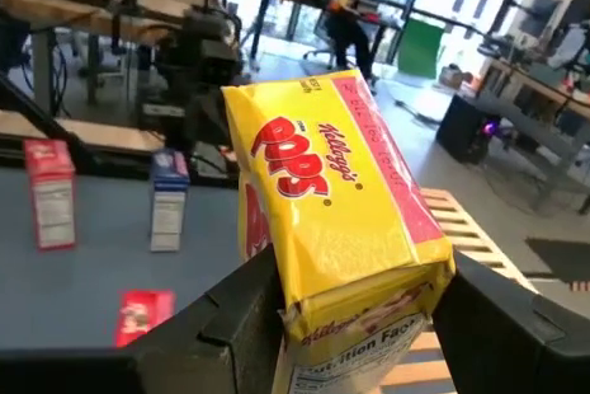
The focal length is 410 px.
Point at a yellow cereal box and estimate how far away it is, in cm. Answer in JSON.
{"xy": [331, 201], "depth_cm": 9.0}
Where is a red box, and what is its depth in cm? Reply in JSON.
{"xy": [147, 305], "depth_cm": 34.3}
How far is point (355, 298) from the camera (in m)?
0.084
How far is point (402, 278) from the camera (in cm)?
8.6
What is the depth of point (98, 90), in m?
2.729
